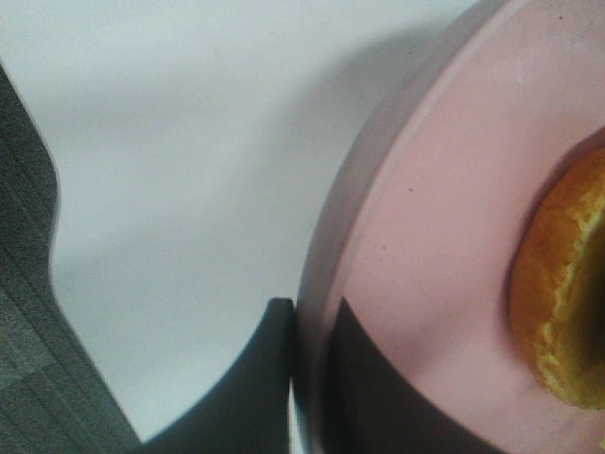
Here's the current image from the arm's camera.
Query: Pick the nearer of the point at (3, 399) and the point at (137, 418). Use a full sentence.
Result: Depth-wise, of the point at (3, 399) and the point at (137, 418), the nearer is the point at (137, 418).
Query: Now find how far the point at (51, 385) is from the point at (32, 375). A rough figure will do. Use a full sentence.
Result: The distance of the point at (32, 375) from the point at (51, 385) is about 0.04 m.
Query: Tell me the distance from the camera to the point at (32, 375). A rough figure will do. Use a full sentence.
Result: The camera depth at the point at (32, 375) is 0.94 m.
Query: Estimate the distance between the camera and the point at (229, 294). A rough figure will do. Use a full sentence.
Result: The camera sees the point at (229, 294) at a depth of 0.23 m.
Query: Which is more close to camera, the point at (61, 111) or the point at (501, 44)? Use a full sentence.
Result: Comparing the point at (61, 111) with the point at (501, 44), the nearer to the camera is the point at (501, 44).
